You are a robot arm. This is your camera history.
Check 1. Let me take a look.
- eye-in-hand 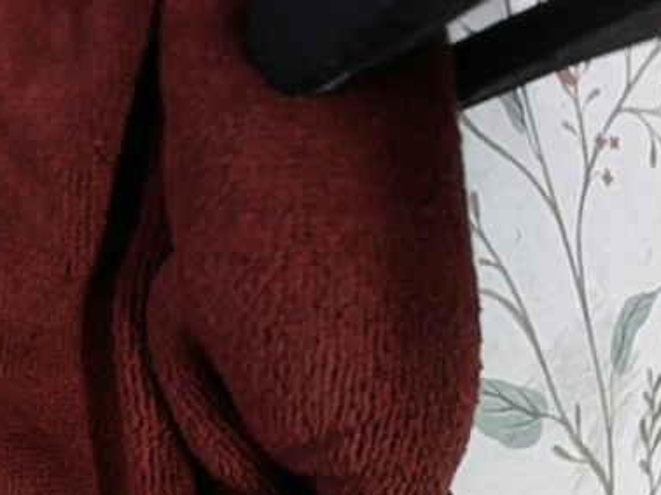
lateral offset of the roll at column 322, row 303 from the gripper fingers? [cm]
0.6 centimeters to the left
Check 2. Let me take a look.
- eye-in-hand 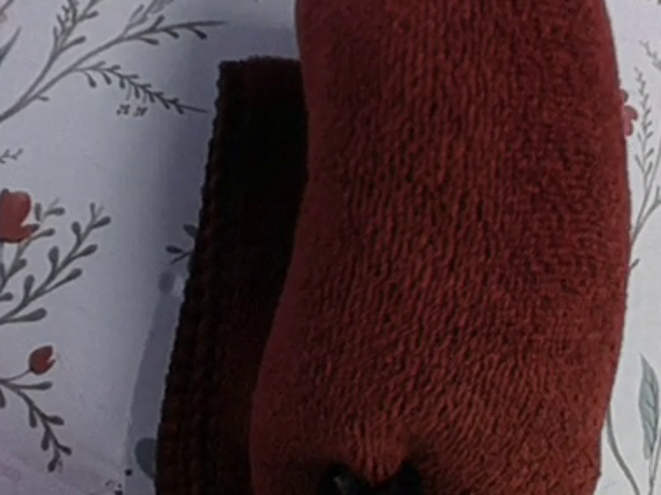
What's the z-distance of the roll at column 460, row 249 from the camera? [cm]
8.1 centimeters
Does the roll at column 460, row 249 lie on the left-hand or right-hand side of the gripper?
right
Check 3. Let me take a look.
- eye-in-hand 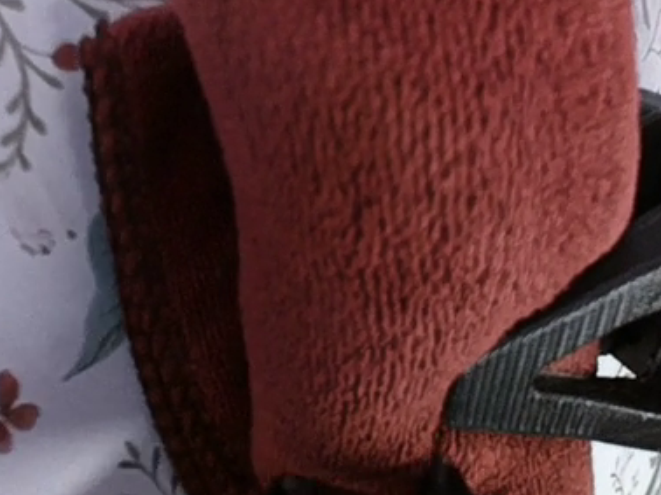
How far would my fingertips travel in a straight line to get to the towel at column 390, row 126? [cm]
6.6 centimeters
